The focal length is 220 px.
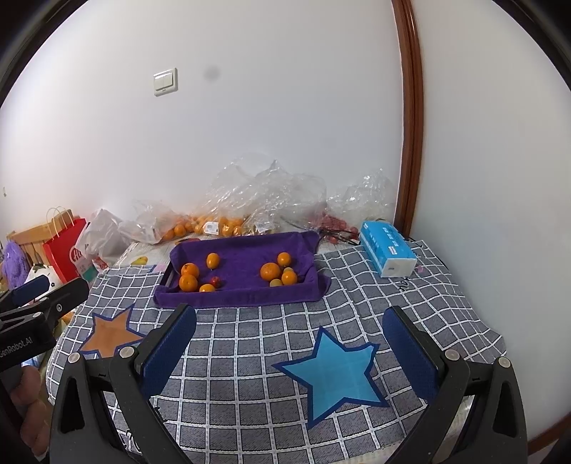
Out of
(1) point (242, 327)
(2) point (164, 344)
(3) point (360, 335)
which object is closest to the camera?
(2) point (164, 344)

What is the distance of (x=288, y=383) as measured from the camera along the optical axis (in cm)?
26.7

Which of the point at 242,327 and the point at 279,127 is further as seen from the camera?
the point at 279,127

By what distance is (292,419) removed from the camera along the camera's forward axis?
0.724 feet

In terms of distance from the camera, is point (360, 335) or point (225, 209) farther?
point (225, 209)

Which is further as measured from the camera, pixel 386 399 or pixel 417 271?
pixel 417 271

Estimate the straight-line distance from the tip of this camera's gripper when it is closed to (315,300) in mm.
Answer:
295

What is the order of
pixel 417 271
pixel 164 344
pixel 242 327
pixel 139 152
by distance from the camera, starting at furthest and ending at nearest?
pixel 139 152, pixel 417 271, pixel 242 327, pixel 164 344

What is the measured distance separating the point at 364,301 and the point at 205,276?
349mm

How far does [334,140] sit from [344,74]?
0.756 ft

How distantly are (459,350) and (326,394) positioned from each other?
0.781 ft

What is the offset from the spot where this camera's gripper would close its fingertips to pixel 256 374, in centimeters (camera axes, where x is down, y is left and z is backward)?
(15.5, 5.1, -14.9)

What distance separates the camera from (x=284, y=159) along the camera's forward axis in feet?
2.134

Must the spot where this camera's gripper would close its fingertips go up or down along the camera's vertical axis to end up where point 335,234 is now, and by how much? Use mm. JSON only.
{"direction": "up", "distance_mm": 62}

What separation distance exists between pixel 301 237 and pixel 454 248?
1.419 ft

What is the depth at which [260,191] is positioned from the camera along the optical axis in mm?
630

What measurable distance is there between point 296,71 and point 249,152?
0.980 ft

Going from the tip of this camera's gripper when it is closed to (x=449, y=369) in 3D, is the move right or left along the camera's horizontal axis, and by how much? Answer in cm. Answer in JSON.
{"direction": "right", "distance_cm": 5.7}

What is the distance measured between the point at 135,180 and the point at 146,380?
0.822 m

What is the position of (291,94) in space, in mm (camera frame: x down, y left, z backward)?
(-444, -3, -550)

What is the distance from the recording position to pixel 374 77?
51.7 cm

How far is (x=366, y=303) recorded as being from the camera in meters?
0.385

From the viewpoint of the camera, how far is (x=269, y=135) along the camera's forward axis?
610 millimetres

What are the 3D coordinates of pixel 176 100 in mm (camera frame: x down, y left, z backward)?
(-455, 360, -522)

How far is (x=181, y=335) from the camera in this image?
9.0cm

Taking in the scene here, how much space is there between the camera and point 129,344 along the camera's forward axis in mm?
296

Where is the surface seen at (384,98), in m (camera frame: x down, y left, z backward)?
(-0.471, -0.307, -0.552)
